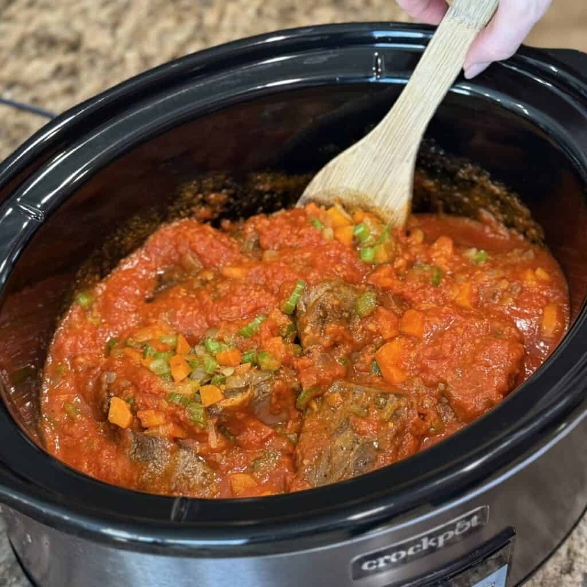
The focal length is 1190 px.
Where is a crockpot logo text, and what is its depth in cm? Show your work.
Location: (420, 544)
Opposite edges: (352, 573), (488, 516)
Size in pixels = √((488 − 352)² + (573 − 516)²) = 147 px
True size ≈ 5.9 cm
Distance from the camera = focal length × true size ÷ size in pixels = 1190 × 5.9 ÷ 147 = 47.8 cm
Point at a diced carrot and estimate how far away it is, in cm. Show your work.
Location: (392, 361)
Opposite edges: (392, 340), (393, 383)
Size in pixels = √((393 − 392)² + (383 − 340)²) = 43 px
True size ≈ 2.1 cm
Distance from the camera = focal length × true size ÷ size in pixels = 1190 × 2.1 ÷ 43 = 58.1 cm
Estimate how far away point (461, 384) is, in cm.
58.1
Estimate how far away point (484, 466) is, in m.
0.457
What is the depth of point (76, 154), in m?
0.615
